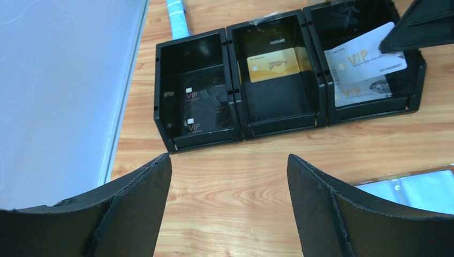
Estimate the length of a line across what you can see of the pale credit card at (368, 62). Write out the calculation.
Actual span ≈ 5.5 cm
Endpoints: (360, 36), (373, 77)
Apparent span = √((373 - 360)² + (77 - 36)²) = 43 px
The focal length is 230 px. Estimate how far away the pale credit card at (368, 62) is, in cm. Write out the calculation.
Distance from the camera = focal length · actual span / apparent span = 230 · 5.5 / 43 = 29.4 cm
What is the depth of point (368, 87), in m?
0.357
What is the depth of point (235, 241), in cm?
32.5
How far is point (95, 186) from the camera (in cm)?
44.5
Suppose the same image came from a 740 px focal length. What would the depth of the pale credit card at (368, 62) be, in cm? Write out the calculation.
Distance from the camera = focal length · actual span / apparent span = 740 · 5.5 / 43 = 94.7 cm
